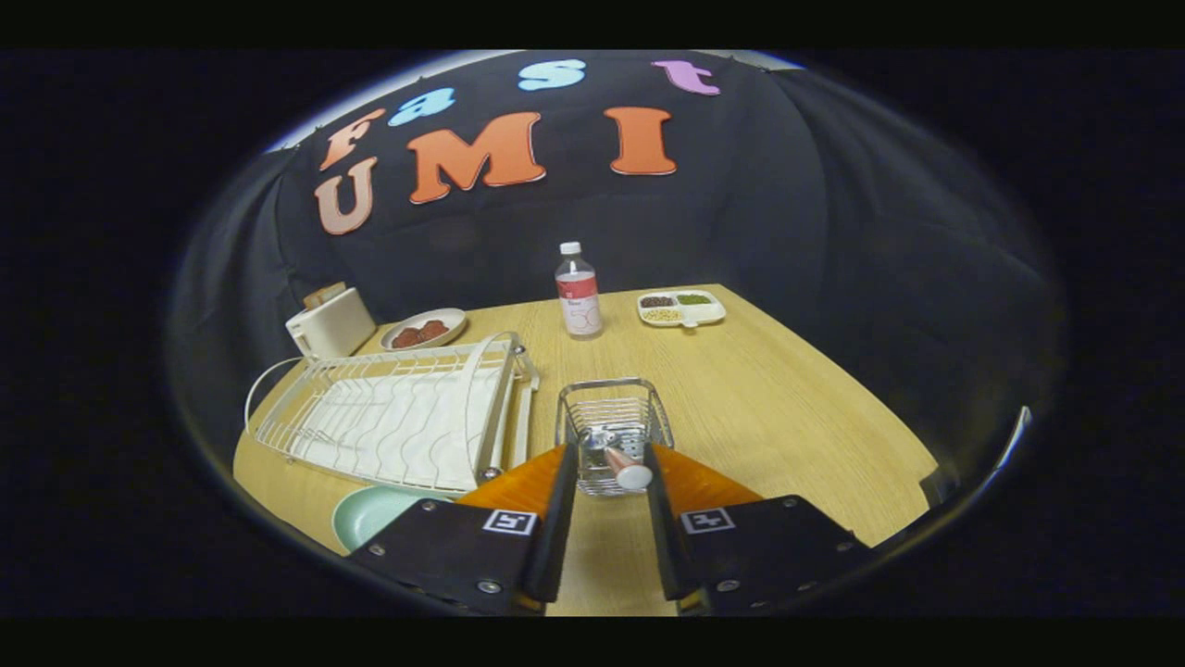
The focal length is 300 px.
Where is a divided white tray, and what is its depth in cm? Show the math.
Position in the image: (681, 308)
Opposite edges: (637, 309), (725, 309)
Size in the image = 725 - 637 = 88 px
Physical size ≈ 16.3 cm
Depth = focal length * physical size / size in the image = 300 * 16.3 / 88 = 55.6 cm
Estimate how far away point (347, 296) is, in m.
0.503
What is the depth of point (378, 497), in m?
0.202
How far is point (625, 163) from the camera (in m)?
0.539
